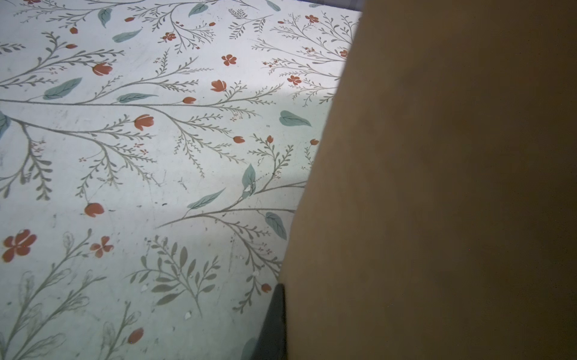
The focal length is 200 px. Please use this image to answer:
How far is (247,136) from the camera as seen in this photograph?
0.183m

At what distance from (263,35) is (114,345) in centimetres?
29.6

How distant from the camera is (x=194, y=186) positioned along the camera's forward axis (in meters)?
0.156

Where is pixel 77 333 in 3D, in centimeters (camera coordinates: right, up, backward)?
(-11.5, -7.8, -11.0)

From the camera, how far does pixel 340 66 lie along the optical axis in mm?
248

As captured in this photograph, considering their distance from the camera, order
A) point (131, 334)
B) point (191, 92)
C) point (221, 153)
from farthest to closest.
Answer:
point (191, 92), point (221, 153), point (131, 334)

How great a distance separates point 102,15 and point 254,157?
23.3cm

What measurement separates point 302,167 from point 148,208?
12.1cm

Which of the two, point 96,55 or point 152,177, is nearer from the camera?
point 152,177

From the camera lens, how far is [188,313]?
0.122 m

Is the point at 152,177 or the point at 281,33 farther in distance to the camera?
the point at 281,33

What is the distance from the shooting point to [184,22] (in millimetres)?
237

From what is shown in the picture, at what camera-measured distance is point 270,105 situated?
0.204 meters

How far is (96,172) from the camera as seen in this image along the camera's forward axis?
148mm

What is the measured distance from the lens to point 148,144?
0.164 m

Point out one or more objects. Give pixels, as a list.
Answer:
- cardboard (437, 187)

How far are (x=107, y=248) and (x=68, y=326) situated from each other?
0.039 m

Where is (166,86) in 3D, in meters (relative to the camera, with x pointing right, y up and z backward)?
(-0.117, 0.083, -0.193)
